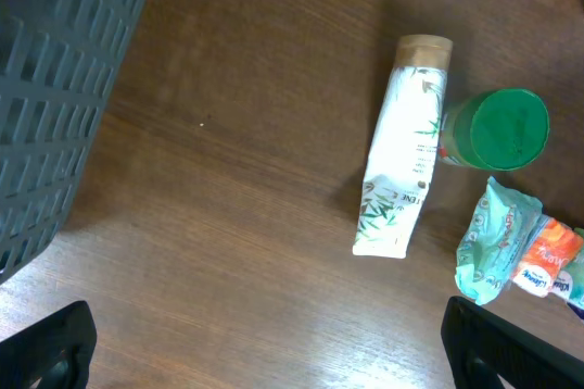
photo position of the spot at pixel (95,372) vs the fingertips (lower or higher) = lower
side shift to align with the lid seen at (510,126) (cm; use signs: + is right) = 19.3
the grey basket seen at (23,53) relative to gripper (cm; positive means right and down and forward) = (-12.1, -5.9, 11.3)
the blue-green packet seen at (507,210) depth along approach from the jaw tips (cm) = 22.5
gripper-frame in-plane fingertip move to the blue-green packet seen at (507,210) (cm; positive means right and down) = (22.8, 9.0)
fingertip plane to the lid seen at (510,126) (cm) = 20.5
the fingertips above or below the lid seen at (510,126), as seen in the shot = below
